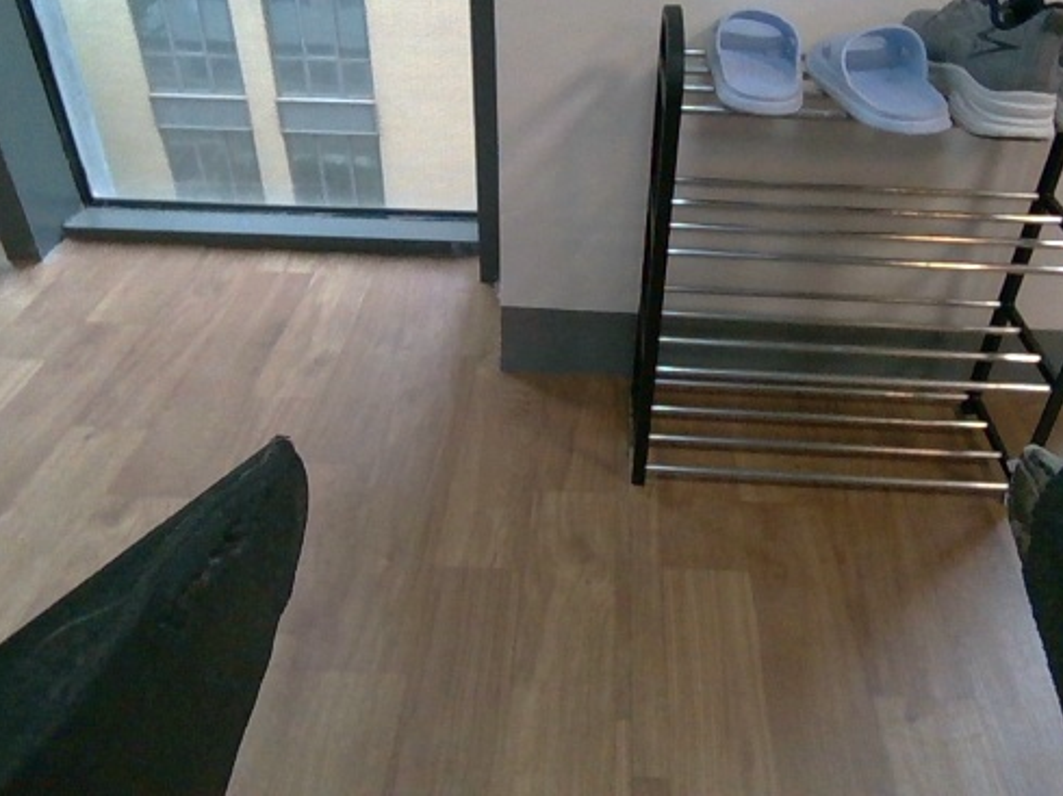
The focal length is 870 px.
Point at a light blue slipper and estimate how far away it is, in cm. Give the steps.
Pixel: (873, 70)
Opposite edges: (840, 102), (926, 68)
Apparent size = √((926 - 840)² + (102 - 68)²) = 92 px
Actual size ≈ 9.1 cm
Distance = focal length × actual size / apparent size = 870 × 9.1 / 92 = 86.1 cm
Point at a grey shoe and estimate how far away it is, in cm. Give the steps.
Pixel: (990, 42)
Opposite edges: (928, 53), (1058, 66)
Apparent size = √((1058 - 928)² + (66 - 53)²) = 131 px
Actual size ≈ 11.8 cm
Distance = focal length × actual size / apparent size = 870 × 11.8 / 131 = 78.4 cm
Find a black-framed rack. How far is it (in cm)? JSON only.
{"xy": [931, 384], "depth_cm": 117.0}
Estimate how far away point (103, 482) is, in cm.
111.6
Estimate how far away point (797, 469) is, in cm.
112.2
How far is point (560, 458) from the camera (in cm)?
114.5
